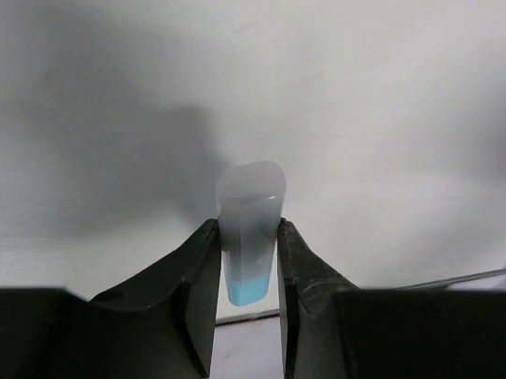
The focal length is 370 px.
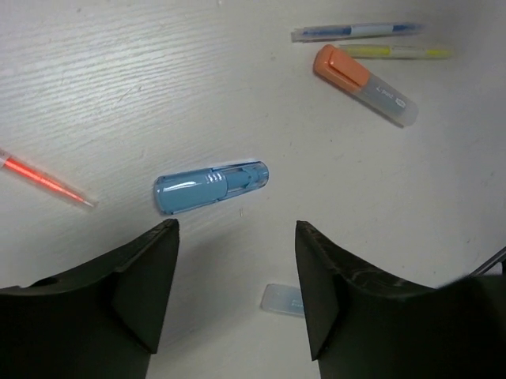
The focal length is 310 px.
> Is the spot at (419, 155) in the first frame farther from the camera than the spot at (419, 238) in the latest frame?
No
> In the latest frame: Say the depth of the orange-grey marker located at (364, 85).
Approximately 258 millimeters
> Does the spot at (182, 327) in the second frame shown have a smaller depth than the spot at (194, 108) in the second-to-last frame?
No
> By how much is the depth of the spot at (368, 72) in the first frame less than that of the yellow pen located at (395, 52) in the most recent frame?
116 millimeters
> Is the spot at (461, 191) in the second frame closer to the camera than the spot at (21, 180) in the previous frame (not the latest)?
No
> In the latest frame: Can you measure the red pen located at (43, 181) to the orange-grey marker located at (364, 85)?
Approximately 246 millimeters
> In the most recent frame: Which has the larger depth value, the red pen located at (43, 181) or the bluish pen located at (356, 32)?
The bluish pen
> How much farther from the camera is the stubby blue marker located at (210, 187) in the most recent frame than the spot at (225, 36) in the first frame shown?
89 millimeters
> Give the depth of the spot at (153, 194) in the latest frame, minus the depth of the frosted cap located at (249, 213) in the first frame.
86 millimeters
